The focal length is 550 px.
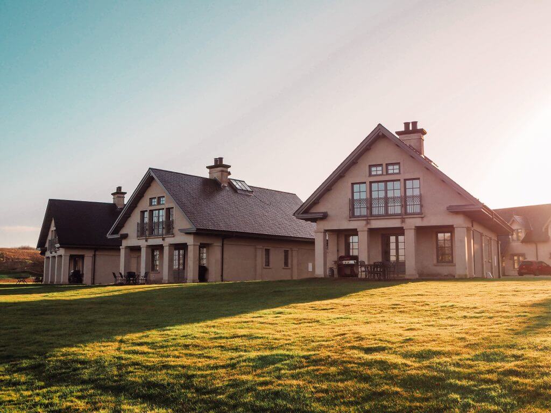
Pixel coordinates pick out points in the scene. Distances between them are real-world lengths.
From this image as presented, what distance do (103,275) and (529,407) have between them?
138 ft

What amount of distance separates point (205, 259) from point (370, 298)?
19162 mm

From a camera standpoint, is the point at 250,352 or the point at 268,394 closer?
the point at 268,394

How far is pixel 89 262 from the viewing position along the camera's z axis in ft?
148

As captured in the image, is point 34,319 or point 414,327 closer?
point 414,327

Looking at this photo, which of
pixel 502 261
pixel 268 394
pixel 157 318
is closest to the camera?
pixel 268 394

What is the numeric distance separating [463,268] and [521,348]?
18787mm

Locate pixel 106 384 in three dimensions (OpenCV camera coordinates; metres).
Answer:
(-2.84, 2.99, 9.29)

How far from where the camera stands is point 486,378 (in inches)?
309

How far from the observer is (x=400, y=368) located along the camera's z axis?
8.53 metres

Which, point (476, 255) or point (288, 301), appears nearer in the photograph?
point (288, 301)

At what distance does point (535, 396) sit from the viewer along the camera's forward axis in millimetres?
7195

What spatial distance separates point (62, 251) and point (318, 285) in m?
28.0

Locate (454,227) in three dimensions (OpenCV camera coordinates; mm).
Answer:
(8892, 1056, 27500)

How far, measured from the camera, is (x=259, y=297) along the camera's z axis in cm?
2047

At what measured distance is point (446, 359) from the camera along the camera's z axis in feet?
28.8

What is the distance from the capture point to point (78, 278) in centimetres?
4419

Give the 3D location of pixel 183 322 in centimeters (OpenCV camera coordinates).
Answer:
(-237, 300, 1423)

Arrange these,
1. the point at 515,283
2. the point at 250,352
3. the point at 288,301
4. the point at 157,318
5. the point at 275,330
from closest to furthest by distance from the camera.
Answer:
the point at 250,352 → the point at 275,330 → the point at 157,318 → the point at 288,301 → the point at 515,283

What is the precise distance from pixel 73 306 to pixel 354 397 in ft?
46.9

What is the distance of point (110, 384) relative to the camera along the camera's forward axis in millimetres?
9258

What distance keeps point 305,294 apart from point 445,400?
510 inches

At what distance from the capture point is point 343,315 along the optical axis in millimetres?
14234
